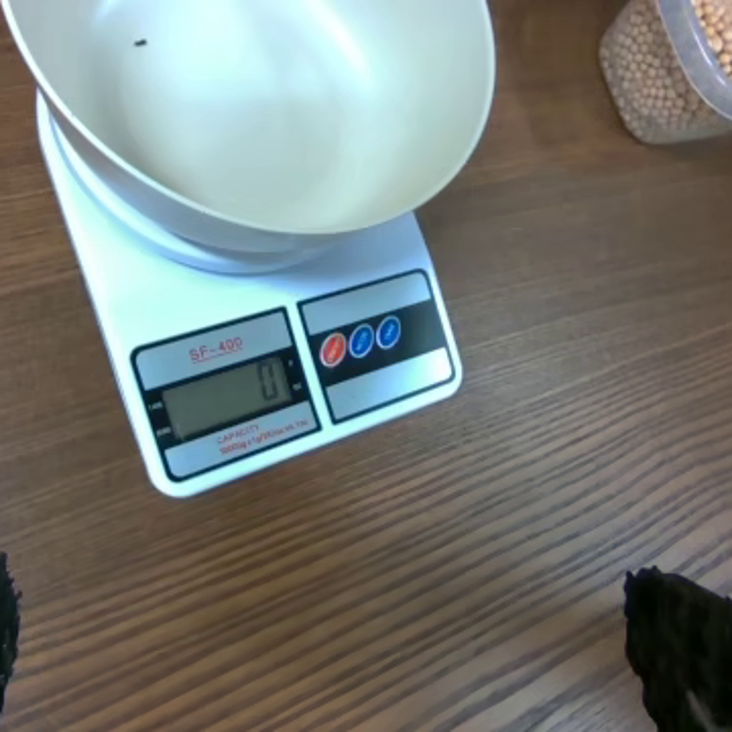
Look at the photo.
In the end effector frame, the vertical misalignment between the approach axis and the white bowl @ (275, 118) is 4.4 cm up.
The fingertips would draw level with the white bowl after a forward move of 22.5 cm.
In the left-right direction, the white bowl is displaced from the claw by 2.6 cm to the left.
From the hand's current position, the small white digital scale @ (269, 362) is to the left.
For the fingertips to be even with the small white digital scale, the arm must advance 17.9 cm.
